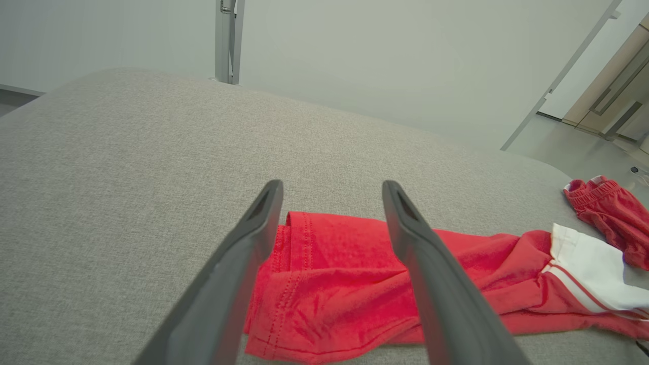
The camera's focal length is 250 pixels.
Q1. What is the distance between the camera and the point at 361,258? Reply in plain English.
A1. I'd say 19.5 centimetres.

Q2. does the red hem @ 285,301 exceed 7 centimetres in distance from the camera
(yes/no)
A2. Yes

